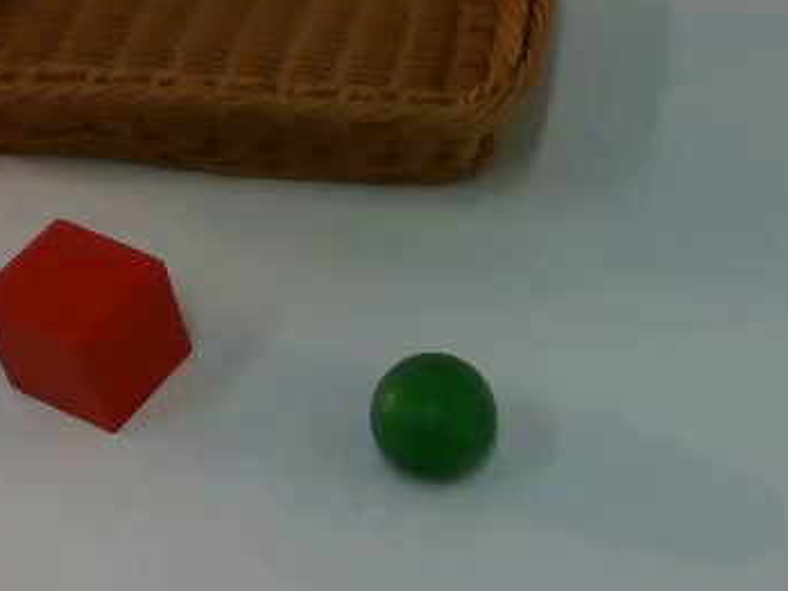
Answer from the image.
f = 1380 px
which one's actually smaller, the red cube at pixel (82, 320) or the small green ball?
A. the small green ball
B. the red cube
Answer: A
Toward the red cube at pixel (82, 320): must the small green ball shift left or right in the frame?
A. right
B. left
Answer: B
